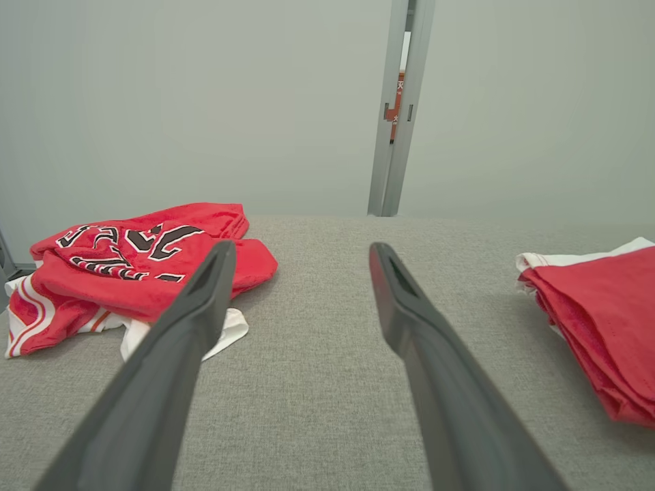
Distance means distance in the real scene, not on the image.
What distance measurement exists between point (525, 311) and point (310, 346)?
0.666 feet

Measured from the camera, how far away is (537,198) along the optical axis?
85.1cm

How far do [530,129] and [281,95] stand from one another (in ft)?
1.81

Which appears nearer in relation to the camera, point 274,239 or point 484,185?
point 274,239

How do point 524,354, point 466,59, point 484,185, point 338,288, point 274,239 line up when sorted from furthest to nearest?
point 484,185 > point 466,59 > point 274,239 > point 338,288 > point 524,354

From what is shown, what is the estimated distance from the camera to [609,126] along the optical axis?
0.78 meters

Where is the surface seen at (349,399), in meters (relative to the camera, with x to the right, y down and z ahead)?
(0.015, 0.106, 0.233)

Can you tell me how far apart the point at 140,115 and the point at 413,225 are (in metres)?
0.61

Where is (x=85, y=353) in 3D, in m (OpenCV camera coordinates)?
(-0.193, 0.087, 0.246)

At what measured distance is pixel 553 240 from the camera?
0.47 m

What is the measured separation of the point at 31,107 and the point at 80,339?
0.69 metres

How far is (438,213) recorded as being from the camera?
0.84 m

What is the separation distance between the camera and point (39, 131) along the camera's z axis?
656 mm

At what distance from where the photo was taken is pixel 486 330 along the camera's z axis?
0.30 metres

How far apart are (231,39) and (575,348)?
0.70 m

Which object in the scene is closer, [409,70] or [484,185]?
[409,70]

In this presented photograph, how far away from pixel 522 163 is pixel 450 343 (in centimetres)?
86.9

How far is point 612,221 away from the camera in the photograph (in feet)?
2.95

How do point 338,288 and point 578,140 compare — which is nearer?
point 338,288

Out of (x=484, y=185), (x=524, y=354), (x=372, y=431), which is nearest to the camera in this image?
(x=372, y=431)

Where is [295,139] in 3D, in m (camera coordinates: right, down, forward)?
(-0.071, -0.236, 0.726)

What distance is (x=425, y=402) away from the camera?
70mm

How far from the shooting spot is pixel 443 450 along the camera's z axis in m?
0.06
